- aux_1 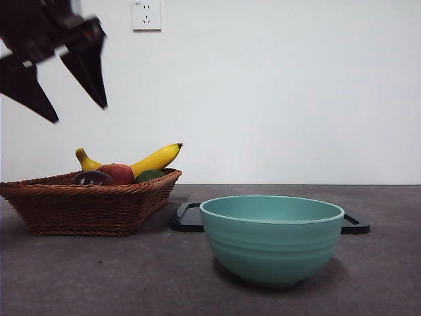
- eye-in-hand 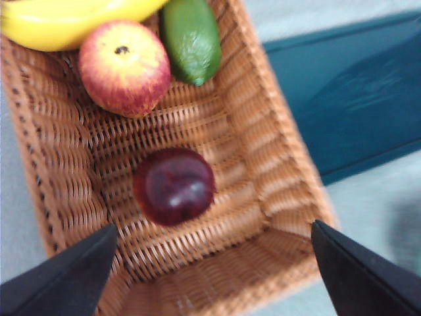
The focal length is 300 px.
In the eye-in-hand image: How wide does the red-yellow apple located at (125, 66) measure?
roughly 6.7 cm
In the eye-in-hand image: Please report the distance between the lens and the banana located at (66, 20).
roughly 22.4 cm
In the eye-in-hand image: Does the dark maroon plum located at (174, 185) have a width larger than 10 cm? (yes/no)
no
